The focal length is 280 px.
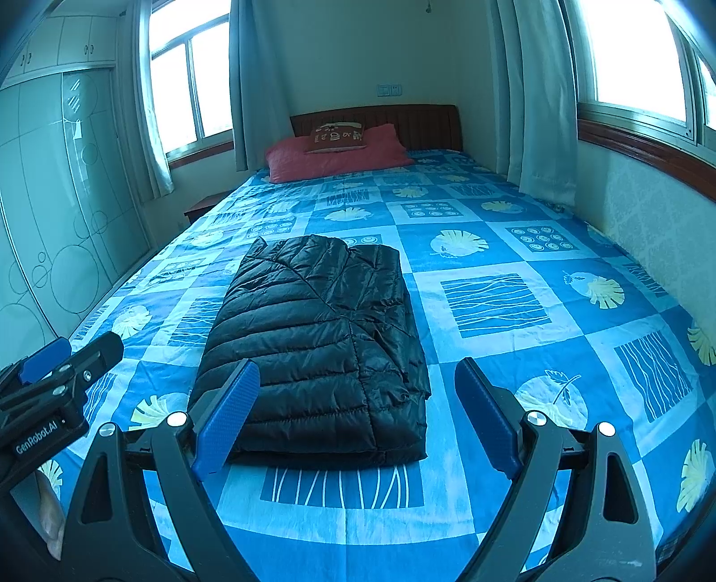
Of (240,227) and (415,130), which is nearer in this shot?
(240,227)

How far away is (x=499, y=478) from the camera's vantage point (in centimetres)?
19.8

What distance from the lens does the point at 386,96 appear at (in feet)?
5.111

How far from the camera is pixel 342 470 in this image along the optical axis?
231mm

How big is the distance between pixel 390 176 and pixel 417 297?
924 mm

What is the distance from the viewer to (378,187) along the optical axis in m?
1.054

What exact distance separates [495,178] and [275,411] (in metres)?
1.273

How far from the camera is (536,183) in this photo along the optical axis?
2.226 ft

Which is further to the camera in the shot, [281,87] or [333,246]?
[281,87]

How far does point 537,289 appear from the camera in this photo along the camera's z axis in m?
0.424

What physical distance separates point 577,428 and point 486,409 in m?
0.276

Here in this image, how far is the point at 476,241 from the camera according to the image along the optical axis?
60.0cm

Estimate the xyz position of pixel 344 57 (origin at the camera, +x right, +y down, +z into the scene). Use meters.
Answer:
(-0.102, -1.593, 1.395)

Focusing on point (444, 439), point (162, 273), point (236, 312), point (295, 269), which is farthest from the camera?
point (162, 273)

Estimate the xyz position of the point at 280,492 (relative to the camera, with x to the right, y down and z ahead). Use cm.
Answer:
(-7.8, 20.0, 20.9)

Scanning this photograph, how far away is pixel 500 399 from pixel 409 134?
1923 millimetres

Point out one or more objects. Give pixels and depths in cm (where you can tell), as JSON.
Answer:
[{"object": "wall", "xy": [649, 224]}, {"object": "bed", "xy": [492, 305], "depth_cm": 41.4}]

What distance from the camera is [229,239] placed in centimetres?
79.5
